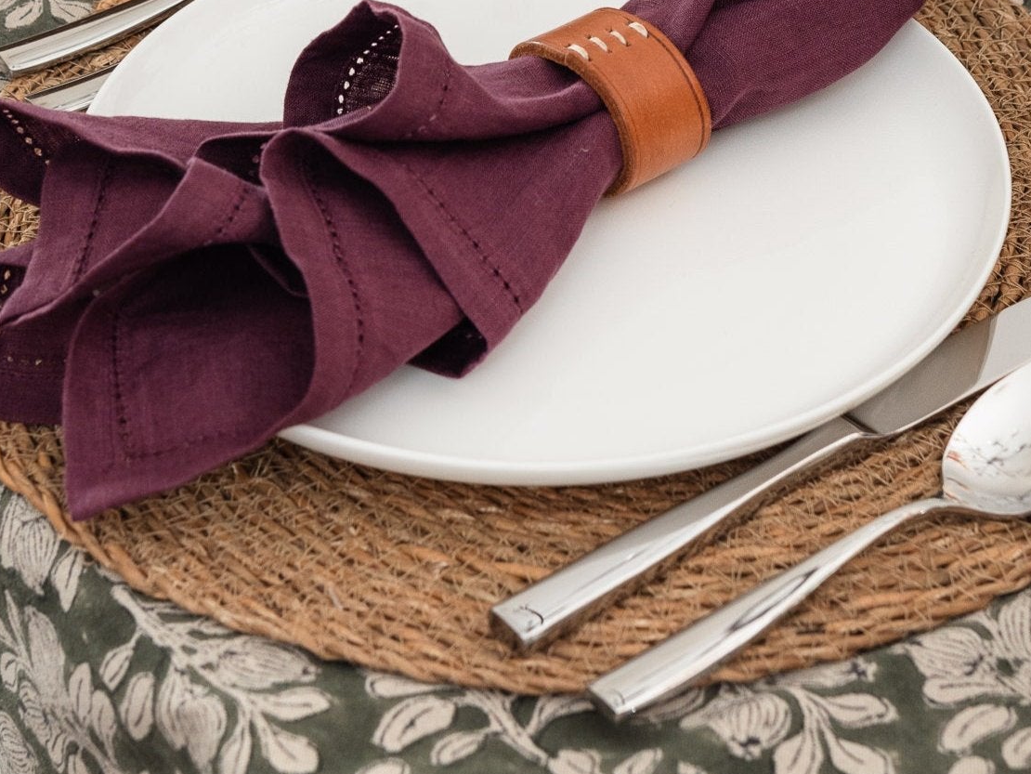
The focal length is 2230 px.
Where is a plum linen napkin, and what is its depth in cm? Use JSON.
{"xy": [357, 206], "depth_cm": 58.8}
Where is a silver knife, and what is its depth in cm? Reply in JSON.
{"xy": [832, 436], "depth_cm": 59.4}
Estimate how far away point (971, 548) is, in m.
0.581
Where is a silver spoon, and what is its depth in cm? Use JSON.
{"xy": [975, 478], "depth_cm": 58.7}
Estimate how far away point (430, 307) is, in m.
0.578
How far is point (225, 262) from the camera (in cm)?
59.1
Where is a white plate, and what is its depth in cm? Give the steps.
Position in the image: (664, 257)
Edges: (137, 48), (955, 324)
Size in the image = √((955 - 137)² + (324 - 48)²) = 863 px
True size ≈ 24.8 cm
Distance = focal length · true size / size in the image = 2230 · 24.8 / 863 = 64.1 cm
